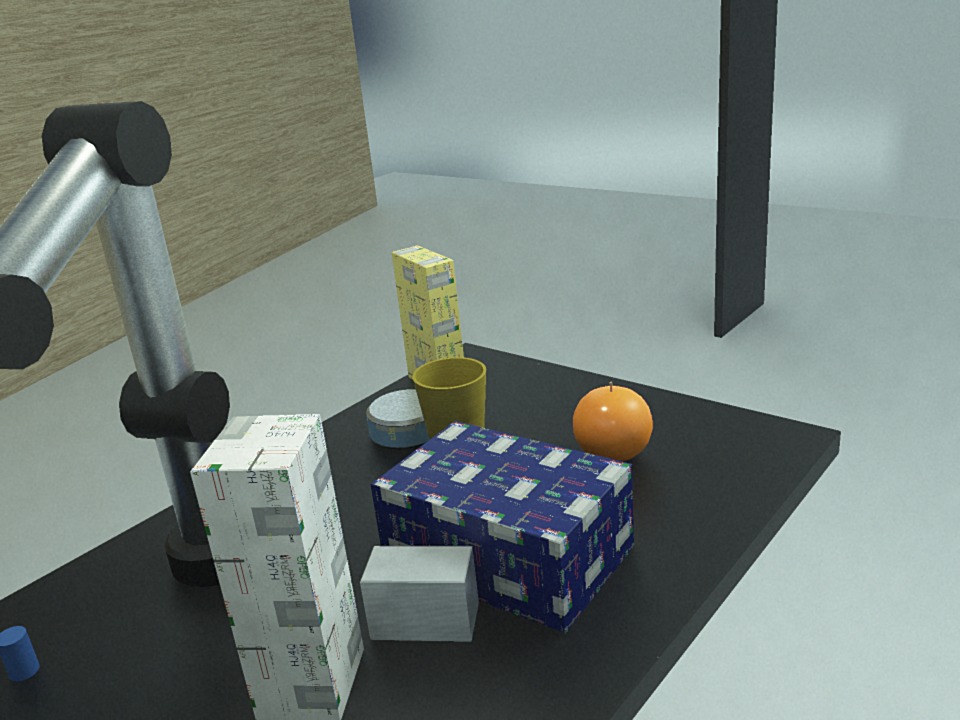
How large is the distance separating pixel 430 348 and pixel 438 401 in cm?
17.9

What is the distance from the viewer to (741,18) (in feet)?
9.839

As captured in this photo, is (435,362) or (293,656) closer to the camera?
(293,656)

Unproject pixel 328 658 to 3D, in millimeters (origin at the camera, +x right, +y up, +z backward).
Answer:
(-102, -201, -580)

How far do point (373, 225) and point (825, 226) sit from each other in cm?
269.2

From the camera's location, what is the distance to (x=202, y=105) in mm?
4386

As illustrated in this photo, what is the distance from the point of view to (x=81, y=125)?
60.8 centimetres

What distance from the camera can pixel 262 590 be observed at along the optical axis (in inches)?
22.02

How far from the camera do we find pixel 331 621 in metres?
0.589

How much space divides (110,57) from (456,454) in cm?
377.0

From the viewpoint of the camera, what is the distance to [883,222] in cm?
459.9

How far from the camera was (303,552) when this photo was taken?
543 mm

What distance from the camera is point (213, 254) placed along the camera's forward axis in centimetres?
455.6

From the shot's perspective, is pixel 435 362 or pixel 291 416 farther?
pixel 435 362

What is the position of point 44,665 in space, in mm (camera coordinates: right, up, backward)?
(-344, -241, -681)

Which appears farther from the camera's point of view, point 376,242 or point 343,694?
point 376,242

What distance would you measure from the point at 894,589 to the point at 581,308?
2.054 metres
